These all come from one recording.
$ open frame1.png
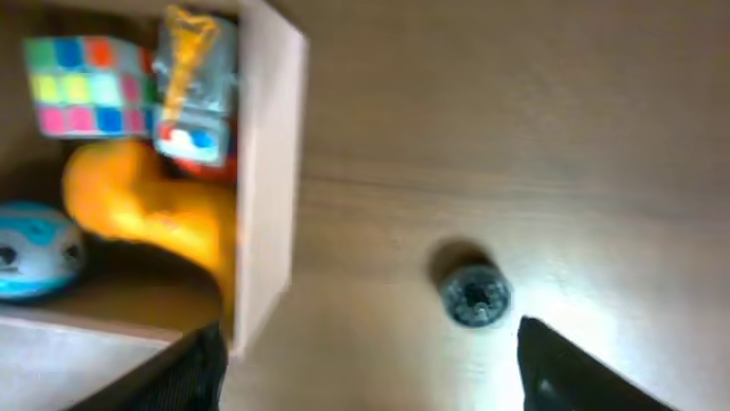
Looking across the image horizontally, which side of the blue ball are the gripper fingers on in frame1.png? right
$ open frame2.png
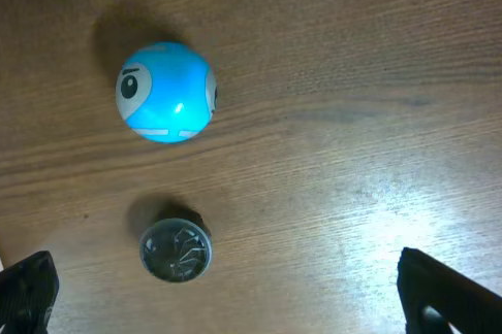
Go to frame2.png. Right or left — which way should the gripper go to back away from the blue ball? right
